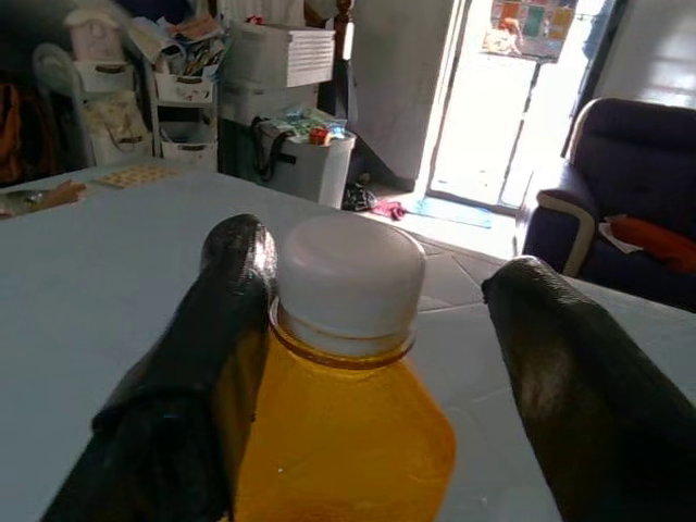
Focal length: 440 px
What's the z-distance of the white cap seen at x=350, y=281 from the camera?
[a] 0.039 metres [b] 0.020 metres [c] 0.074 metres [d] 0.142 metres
c
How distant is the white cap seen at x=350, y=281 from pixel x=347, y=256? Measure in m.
0.005 metres
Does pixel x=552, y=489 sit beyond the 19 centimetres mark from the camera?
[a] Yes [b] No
b
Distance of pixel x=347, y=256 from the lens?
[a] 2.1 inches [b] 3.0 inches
b
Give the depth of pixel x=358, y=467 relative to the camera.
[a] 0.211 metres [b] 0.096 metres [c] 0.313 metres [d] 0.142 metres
b
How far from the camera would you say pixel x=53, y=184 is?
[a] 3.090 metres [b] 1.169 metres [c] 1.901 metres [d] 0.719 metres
b
